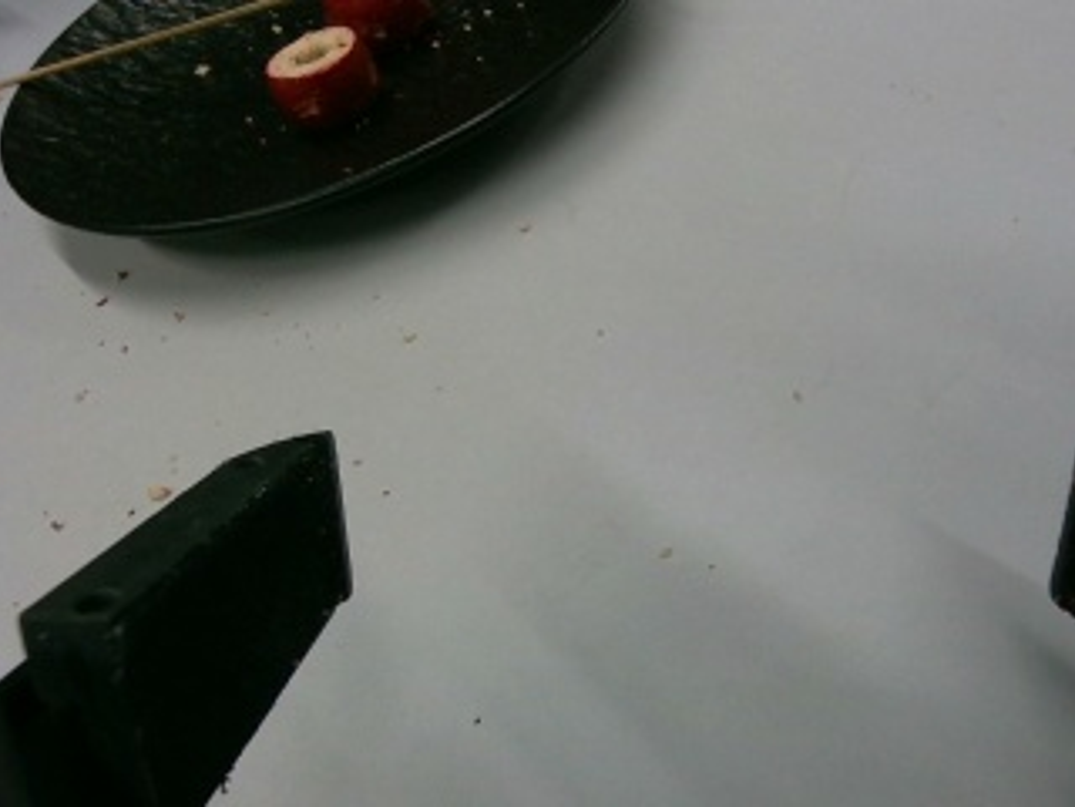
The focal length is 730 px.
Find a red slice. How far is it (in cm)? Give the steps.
Position in the image: (324, 68)
Endpoints: (280, 104), (369, 50)
Apparent size = sqrt((369 - 280)^2 + (104 - 50)^2) = 104 px
Actual size: about 2.8 cm
Depth = focal length * actual size / apparent size = 730 * 2.8 / 104 = 19.7 cm
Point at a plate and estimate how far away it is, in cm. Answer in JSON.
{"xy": [173, 152], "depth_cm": 21.2}
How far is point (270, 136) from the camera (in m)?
0.210
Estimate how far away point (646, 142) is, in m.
0.190
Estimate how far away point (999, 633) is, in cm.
10.5
